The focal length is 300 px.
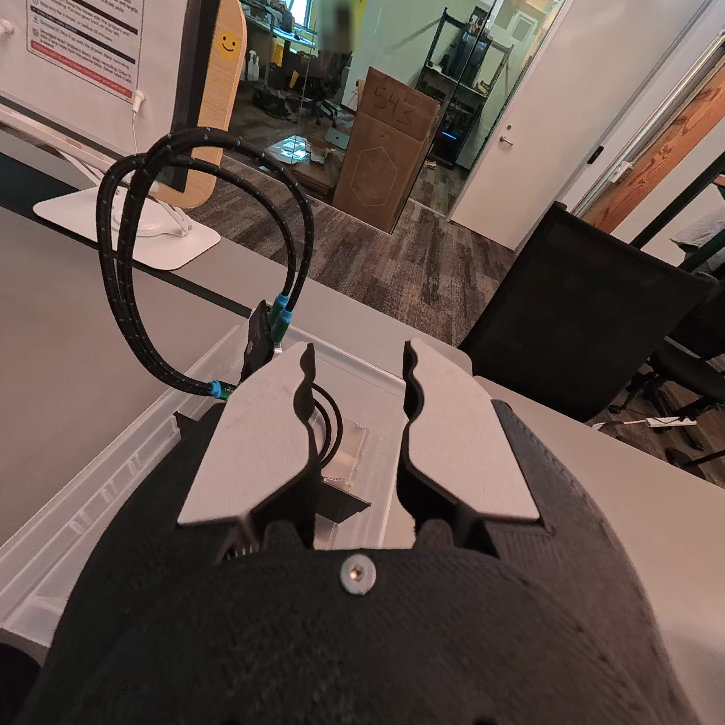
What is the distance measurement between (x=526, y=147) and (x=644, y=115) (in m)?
0.937

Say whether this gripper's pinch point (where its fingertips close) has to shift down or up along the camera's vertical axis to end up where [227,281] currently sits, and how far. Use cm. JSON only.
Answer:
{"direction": "up", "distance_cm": 13.2}

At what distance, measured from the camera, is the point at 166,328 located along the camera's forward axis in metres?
0.416

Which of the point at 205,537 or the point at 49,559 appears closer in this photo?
the point at 205,537

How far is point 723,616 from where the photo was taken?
477 mm

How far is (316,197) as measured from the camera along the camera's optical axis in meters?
2.716

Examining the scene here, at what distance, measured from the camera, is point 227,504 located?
65 mm

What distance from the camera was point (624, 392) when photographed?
2309 mm

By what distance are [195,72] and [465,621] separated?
506 millimetres

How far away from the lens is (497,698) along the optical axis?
0.126 feet

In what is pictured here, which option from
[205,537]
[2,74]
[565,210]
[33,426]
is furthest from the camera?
[565,210]

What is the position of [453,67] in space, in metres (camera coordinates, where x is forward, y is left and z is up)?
(4.600, -1.379, 4.463)

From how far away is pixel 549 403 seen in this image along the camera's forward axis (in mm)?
835

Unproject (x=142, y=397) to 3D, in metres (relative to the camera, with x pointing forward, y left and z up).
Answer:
(0.347, 0.251, -0.040)

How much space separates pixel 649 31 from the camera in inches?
97.46

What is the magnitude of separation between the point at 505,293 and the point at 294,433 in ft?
2.385

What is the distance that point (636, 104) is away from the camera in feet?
8.855

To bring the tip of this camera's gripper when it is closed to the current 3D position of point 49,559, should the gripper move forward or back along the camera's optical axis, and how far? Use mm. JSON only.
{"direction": "forward", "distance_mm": 48}

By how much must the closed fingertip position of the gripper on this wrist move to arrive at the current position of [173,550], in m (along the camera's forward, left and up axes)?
(-0.088, 0.034, -0.043)

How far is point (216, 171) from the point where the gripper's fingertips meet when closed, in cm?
12.3

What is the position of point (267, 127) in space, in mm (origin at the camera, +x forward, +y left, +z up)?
(3580, 1113, 2766)

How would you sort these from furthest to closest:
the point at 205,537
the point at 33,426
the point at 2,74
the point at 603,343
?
the point at 603,343, the point at 2,74, the point at 33,426, the point at 205,537

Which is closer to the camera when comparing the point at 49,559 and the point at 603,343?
the point at 49,559

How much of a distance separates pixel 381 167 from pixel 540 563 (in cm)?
282.3

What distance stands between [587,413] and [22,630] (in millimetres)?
1063

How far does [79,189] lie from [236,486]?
2.418ft
